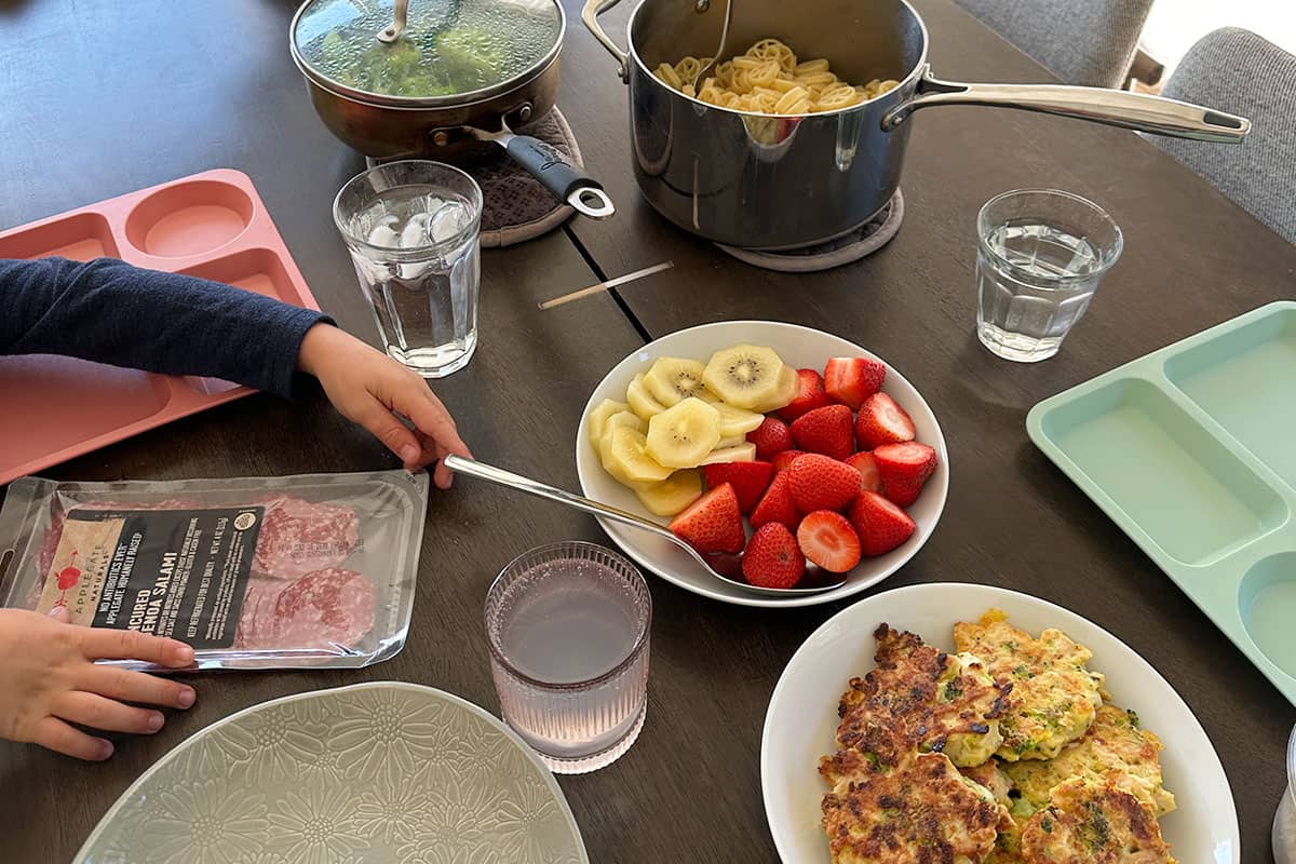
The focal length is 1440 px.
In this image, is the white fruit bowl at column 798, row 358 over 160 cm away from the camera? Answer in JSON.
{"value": false}
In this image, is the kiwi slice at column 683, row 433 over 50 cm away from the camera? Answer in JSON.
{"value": true}
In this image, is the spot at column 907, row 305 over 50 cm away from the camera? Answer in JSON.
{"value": true}
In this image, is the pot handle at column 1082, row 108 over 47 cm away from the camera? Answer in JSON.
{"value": true}
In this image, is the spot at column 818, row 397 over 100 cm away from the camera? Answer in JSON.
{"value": false}
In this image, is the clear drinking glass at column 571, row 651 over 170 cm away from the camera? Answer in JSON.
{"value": false}
